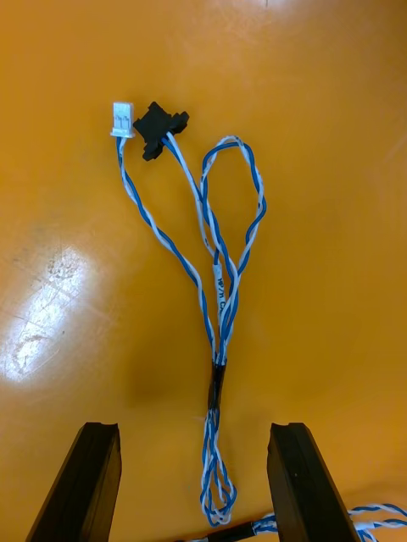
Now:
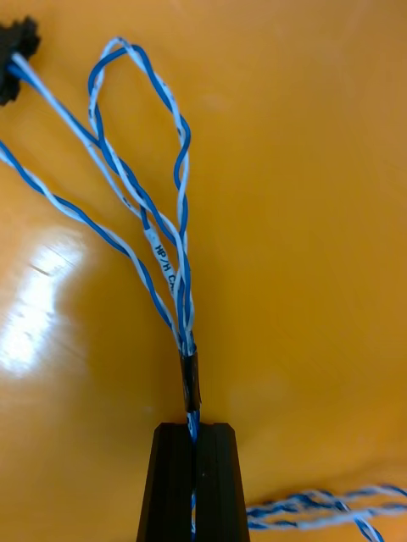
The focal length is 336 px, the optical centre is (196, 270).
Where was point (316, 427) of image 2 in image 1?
[334, 445]
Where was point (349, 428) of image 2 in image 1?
[361, 449]
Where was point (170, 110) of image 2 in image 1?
[257, 190]
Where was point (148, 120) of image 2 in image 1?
[238, 197]
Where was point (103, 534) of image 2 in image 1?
[140, 524]
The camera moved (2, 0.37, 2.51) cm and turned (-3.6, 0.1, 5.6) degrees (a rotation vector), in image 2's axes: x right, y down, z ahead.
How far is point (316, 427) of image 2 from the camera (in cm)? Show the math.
Same point in image 1: (334, 445)
Lens distortion: small
Corrected for the turn = (334, 445) rotated by (3.6, -0.1, -5.6) degrees = (344, 405)
Disparity in x = 344 − 316 = 28 px
Pixels from centre = 344 − 196 = 148 px
Depth = (focal length × move right − pixels from centre × move ahead) ÷ disparity = (336 × 2 − 148 × 2.51) ÷ 28 = (672 − 371.48) ÷ 28 = 300.52 ÷ 28 = 10.7 cm
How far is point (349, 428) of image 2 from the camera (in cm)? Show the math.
Same point in image 1: (361, 449)
Lens distortion: small
Corrected for the turn = (361, 449) rotated by (3.6, -0.1, -5.6) degrees = (371, 406)
Disparity in x = 371 − 349 = 22 px
Pixels from centre = 371 − 196 = 175 px
Depth = (focal length × move right − pixels from centre × move ahead) ÷ disparity = (336 × 2 − 175 × 2.51) ÷ 22 = (672 − 439.25) ÷ 22 = 232.75 ÷ 22 = 10.6 cm
